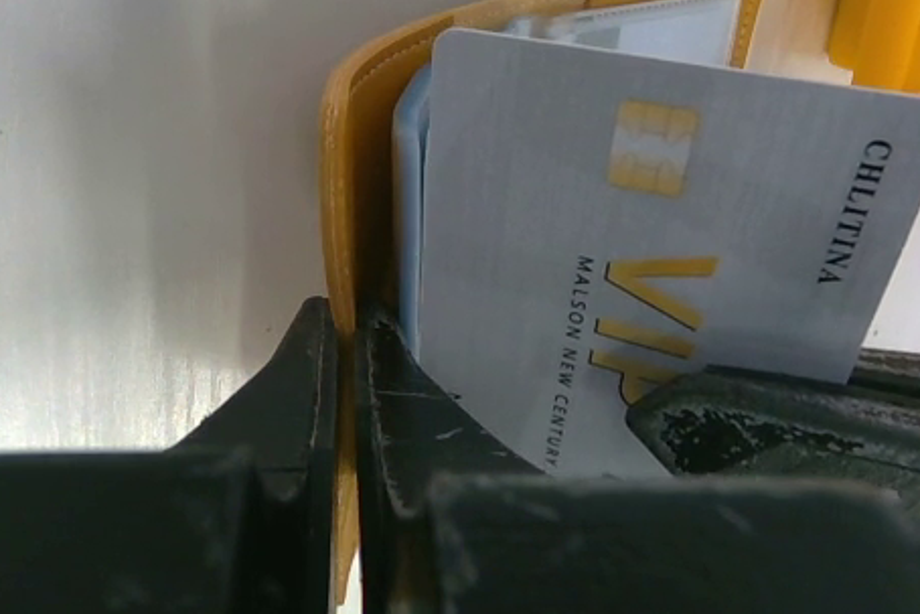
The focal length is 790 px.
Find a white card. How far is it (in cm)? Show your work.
Location: (643, 223)
Edge pixels: (424, 238), (877, 306)
Size in pixels = √((877 − 424)² + (306 − 238)²) = 458 px
Physical size ≈ 5.8 cm
Distance from the camera = focal length × physical size / size in pixels = 790 × 5.8 / 458 = 10.0 cm
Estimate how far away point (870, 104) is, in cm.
8.7
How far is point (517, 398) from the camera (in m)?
0.123
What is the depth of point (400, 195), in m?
0.119
